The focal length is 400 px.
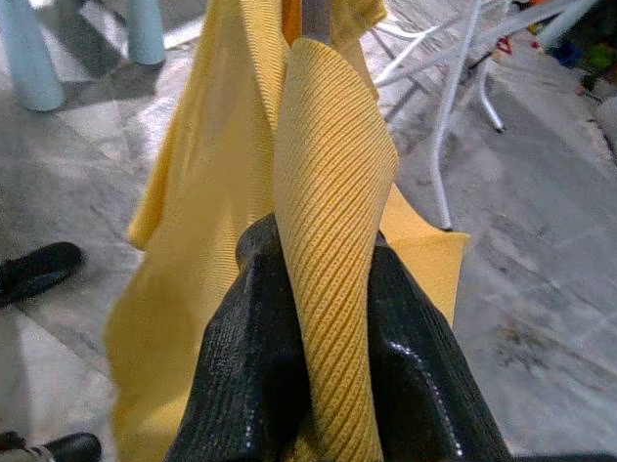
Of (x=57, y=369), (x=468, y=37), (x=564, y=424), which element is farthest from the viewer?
(x=564, y=424)

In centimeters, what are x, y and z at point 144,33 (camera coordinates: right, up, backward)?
(-36.8, 44.2, -88.3)

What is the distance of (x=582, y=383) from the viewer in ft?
3.452

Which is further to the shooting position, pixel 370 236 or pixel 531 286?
pixel 531 286

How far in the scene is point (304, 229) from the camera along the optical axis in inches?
2.37

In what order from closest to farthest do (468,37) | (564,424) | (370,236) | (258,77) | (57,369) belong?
(370,236), (258,77), (57,369), (468,37), (564,424)

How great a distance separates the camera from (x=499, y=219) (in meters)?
1.191

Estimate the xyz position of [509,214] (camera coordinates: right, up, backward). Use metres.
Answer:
(0.618, 0.051, -1.217)

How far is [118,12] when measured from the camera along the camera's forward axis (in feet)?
3.243

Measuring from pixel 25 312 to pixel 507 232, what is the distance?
3.918ft

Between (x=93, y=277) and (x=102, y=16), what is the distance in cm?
66.5

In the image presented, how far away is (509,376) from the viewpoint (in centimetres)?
97.2

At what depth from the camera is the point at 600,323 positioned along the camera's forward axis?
1.172 metres

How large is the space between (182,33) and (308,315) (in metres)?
1.162

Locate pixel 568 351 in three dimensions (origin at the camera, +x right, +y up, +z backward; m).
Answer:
(0.706, -0.326, -1.079)

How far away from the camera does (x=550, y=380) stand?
1015 mm

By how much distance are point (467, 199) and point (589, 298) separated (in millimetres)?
478

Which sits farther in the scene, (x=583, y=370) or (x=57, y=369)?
(x=583, y=370)

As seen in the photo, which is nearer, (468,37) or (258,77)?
(258,77)

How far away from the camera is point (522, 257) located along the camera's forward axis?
45.73 inches

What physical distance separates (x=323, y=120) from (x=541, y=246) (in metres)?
1.346

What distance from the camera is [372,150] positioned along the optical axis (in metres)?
0.069

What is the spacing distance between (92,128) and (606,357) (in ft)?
4.768
